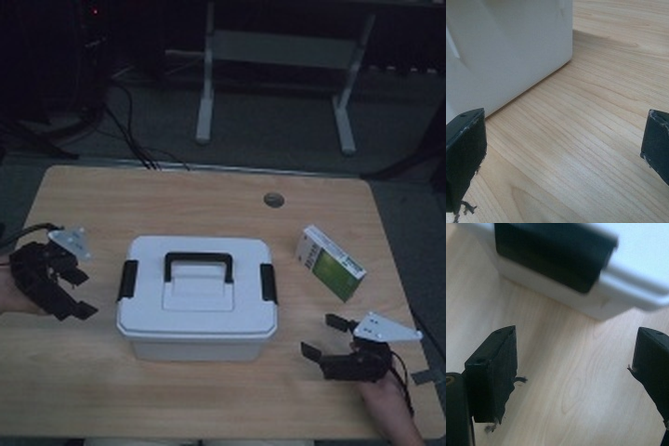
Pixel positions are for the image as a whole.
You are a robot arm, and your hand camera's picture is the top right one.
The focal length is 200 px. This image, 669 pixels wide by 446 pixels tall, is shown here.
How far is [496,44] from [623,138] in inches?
4.70

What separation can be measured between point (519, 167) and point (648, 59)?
0.185m

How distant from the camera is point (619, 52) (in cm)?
25.0

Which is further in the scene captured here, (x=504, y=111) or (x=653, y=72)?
(x=653, y=72)

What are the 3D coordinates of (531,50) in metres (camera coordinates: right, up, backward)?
(-0.024, 0.054, -0.179)

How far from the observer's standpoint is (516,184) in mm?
135

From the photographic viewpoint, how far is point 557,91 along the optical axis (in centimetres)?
20.4

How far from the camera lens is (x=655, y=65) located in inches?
8.85

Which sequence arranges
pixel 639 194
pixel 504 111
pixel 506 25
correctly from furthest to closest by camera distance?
pixel 504 111 → pixel 506 25 → pixel 639 194

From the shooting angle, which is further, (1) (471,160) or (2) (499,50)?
(2) (499,50)

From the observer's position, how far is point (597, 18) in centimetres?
33.6

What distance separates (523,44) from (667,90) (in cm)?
13.8

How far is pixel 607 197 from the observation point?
12.6cm

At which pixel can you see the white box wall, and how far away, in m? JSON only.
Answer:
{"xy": [487, 51], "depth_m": 0.146}

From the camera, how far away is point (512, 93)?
185mm

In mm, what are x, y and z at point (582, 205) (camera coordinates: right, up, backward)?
(15, -57, -123)

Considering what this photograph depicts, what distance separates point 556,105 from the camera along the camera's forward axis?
0.623 ft

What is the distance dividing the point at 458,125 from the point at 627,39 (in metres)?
0.255
